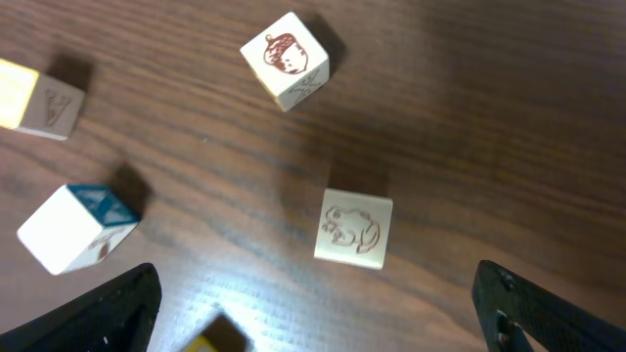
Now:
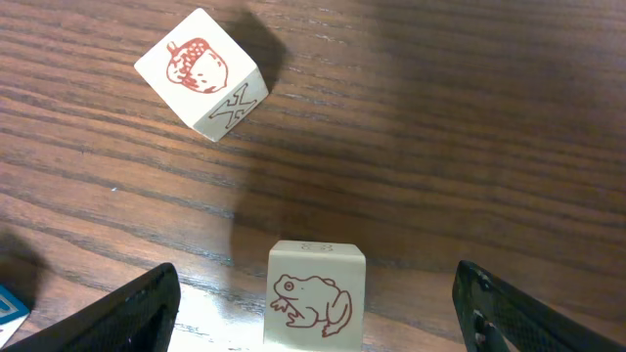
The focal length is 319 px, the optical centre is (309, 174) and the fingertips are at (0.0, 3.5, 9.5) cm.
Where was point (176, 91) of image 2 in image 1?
[268, 70]
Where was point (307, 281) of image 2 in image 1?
[349, 214]
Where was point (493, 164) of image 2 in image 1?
[498, 151]
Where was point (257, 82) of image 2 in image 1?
[325, 70]
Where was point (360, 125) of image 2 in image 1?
[397, 111]
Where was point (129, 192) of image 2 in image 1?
[215, 143]
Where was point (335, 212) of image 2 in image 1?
[370, 174]
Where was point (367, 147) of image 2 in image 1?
[400, 128]
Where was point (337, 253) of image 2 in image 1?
[373, 198]
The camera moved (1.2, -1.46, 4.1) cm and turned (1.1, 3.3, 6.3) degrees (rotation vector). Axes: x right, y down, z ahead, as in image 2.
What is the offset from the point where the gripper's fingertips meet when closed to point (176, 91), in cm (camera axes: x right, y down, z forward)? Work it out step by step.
Match in image 1: (268, 70)
Lens distortion: small
Corrected for the turn = (268, 70) rotated by (-1.1, -3.3, -6.3) degrees = (239, 82)
Shift in x = 239 - 176 = 63 px
Pixels from centre = 239 - 309 = -70 px
Depth = (focal length · move right - pixels from centre · move ahead) / shift = (319 · 1.2 - (-70) · 4.1) / 63 = (382.8 - (-287)) / 63 = 669.8 / 63 = 10.6 cm
Right of the camera = (x - centre x) · depth / focal length = (176 - 309) · 10.6 / 319 = -4.4 cm
Down from the camera = (y - centre y) · depth / focal length = (91 - 174) · 10.6 / 319 = -2.8 cm
Offset = (right, down, depth) - fingertips = (-4.4, -2.8, 10.6) - (0.0, 3.5, 9.5) = (-4.4, -6.3, 1.1) cm
Is that point where the fingertips would close? no
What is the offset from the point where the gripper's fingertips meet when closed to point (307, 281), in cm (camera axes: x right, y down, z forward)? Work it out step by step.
Match in image 1: (349, 214)
Lens distortion: small
Corrected for the turn = (349, 214) rotated by (-1.1, -3.3, -6.3) degrees = (335, 216)
Shift in y = 216 - 281 = -65 px
Pixels from centre = 216 - 174 = 42 px
Depth = (focal length · move down - pixels from centre · move ahead) / shift = (319 · (-1.46) - 42 · 4.1) / (-65) = (-465.74 - 172.2) / (-65) = -637.94 / (-65) = 9.8 cm
Right of the camera = (x - centre x) · depth / focal length = (307 - 309) · 9.8 / 319 = -0.1 cm
Down from the camera = (y - centre y) · depth / focal length = (281 - 174) · 9.8 / 319 = 3.3 cm
Offset = (right, down, depth) - fingertips = (-0.1, 3.3, 9.8) - (0.0, 3.5, 9.5) = (-0.1, -0.2, 0.3) cm
Is that point where the fingertips would close? yes
